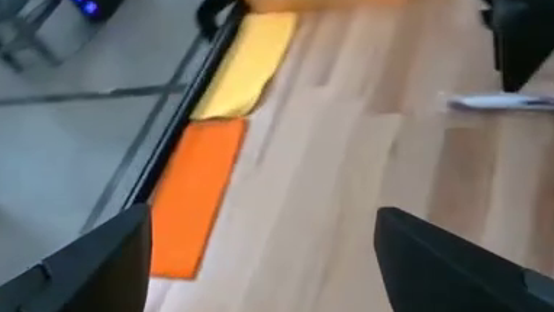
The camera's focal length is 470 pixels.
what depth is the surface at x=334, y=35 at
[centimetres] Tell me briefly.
Somewhere near 61.4 centimeters.

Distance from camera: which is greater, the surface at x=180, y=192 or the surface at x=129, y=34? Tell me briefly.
The surface at x=129, y=34.

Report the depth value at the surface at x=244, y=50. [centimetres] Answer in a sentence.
I'd say 66.9 centimeters.

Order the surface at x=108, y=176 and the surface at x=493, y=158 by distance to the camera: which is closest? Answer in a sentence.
The closer one is the surface at x=493, y=158.

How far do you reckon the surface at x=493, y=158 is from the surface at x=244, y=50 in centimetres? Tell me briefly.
Roughly 37.4 centimeters.

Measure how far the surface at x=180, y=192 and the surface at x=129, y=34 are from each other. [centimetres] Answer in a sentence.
They're about 269.7 centimeters apart.

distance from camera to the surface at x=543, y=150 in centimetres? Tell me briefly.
Depth: 40.3 centimeters.

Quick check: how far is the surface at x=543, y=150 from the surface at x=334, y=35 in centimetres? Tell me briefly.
Around 29.4 centimeters, point to point.

